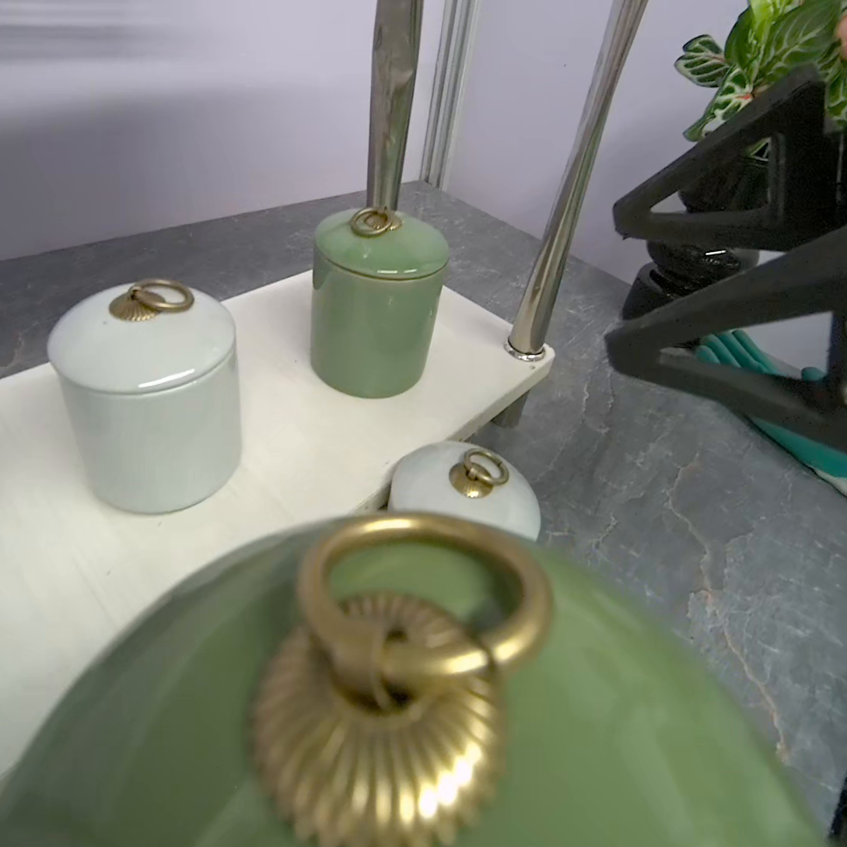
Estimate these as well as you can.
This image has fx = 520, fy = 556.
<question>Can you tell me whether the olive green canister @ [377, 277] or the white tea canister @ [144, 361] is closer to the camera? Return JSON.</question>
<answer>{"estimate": "white tea canister"}</answer>
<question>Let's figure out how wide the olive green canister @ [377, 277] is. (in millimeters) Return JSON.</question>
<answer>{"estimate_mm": 73}</answer>
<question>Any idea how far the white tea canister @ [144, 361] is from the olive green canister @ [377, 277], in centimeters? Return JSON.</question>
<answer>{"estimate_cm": 12.7}</answer>
